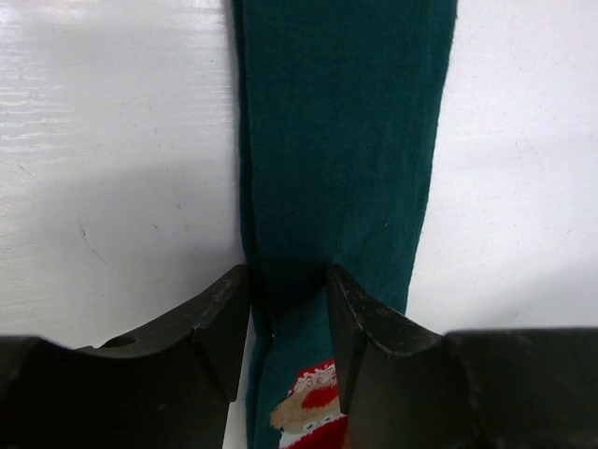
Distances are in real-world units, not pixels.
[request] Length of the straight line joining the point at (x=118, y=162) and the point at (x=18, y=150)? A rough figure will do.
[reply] 1 inch
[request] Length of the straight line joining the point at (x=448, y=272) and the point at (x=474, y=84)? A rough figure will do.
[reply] 4 inches
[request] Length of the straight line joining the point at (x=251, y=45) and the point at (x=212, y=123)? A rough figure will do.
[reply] 1 inch
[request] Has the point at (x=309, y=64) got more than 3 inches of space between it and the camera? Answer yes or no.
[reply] yes
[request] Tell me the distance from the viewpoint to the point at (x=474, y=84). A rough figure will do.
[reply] 6 inches
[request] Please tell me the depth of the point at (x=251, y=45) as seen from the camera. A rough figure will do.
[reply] 4 inches
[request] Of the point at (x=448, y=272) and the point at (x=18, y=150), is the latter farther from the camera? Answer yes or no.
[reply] no
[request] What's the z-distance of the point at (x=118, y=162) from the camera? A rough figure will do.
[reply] 5 inches
